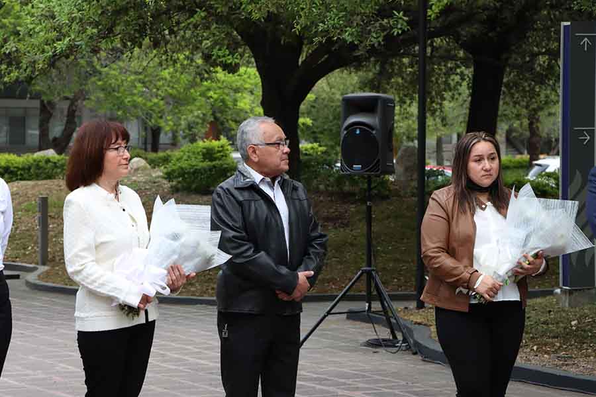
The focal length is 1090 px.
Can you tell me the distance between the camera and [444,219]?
5758 millimetres

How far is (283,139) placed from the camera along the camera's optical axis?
19.1 ft

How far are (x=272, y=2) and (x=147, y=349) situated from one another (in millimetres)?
8519

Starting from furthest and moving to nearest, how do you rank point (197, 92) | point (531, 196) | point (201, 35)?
point (197, 92)
point (201, 35)
point (531, 196)

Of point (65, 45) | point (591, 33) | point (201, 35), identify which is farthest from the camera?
point (201, 35)

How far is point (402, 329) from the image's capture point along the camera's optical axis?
10.5m

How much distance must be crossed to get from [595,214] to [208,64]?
594 inches

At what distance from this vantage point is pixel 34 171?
106 feet

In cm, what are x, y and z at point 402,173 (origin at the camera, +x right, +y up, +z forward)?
(252, 60, 2609)

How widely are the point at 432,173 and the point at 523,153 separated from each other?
52.0 m

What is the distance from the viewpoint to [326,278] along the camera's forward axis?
16.4 meters

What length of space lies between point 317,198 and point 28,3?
7165 mm

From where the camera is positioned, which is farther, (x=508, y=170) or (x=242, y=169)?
(x=508, y=170)

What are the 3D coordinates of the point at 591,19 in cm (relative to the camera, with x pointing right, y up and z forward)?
(423, 259, 1572)

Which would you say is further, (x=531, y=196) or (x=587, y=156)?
(x=587, y=156)

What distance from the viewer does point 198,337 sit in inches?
458

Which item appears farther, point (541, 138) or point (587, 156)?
point (541, 138)

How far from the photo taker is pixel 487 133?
607 cm

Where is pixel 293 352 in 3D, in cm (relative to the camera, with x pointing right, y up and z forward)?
(-3, -82, 577)

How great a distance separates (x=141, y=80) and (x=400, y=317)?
96.0 ft

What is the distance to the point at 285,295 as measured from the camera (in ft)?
18.4

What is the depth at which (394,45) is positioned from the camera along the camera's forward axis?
58.0ft

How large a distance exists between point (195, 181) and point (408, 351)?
13.5 metres
